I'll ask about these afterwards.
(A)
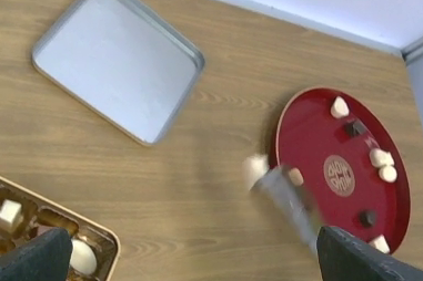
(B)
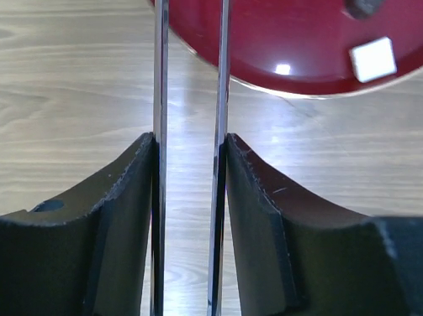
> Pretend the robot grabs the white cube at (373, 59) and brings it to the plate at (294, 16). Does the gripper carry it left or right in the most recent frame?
Left.
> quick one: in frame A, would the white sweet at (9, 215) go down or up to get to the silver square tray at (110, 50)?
Up.
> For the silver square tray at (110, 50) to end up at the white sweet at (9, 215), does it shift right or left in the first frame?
Left.
